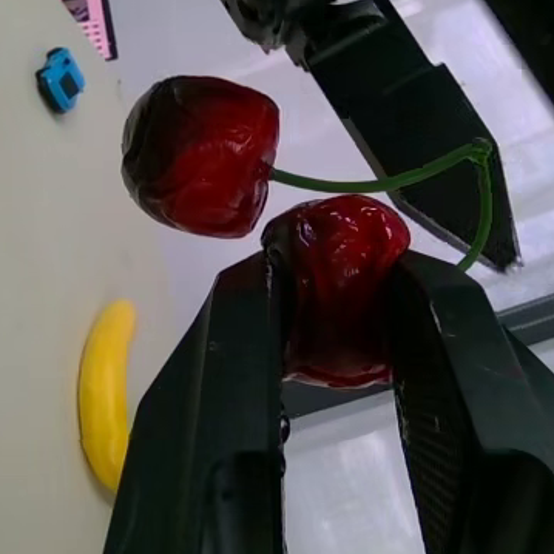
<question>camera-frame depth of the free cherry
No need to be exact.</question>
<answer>The depth is 0.11 m.</answer>
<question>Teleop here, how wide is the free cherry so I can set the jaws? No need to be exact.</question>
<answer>0.03 m or so.</answer>
